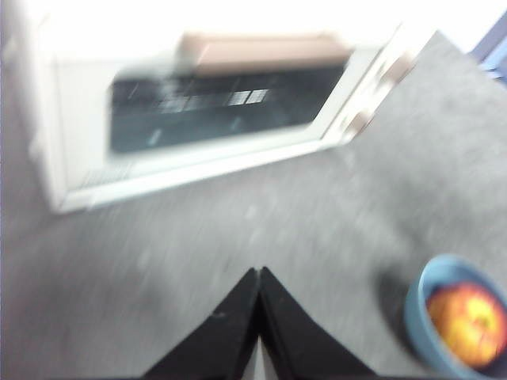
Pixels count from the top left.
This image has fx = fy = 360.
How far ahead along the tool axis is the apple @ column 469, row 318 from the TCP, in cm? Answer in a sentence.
Measured along the approach axis, the fingertips are short of the apple @ column 469, row 318 by 17.5cm.
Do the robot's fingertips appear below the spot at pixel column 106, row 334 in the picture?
Nope.
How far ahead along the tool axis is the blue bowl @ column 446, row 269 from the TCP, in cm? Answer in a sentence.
Measured along the approach axis, the fingertips are short of the blue bowl @ column 446, row 269 by 23.6cm.
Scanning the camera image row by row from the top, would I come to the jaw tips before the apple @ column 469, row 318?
Yep.
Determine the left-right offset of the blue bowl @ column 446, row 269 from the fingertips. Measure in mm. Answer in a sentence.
The lateral move that lines the hand up with the blue bowl @ column 446, row 269 is 204mm to the right.
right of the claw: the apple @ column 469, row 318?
Yep.
